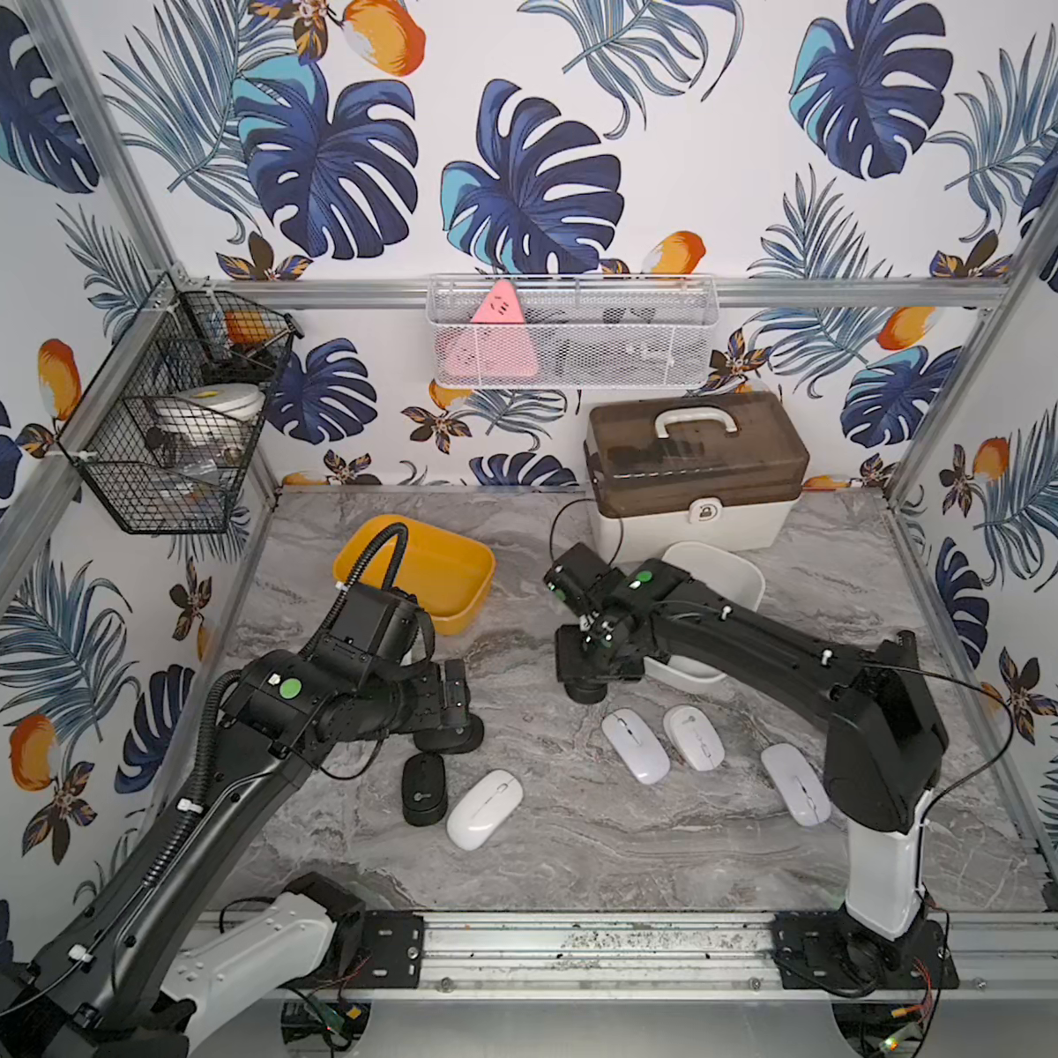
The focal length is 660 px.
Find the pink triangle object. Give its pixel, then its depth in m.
(496, 345), 0.887 m
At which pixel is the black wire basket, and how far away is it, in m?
(168, 422), 0.818 m
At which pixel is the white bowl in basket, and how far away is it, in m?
(209, 410), 0.808 m
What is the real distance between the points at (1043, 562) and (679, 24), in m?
0.817
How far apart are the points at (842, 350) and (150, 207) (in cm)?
101.1
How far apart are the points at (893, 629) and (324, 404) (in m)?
1.008
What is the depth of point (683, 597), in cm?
61.7
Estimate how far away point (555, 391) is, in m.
1.113
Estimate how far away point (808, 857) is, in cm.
83.3
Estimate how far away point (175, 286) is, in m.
0.924
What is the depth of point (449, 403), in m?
1.131
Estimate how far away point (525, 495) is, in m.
1.242
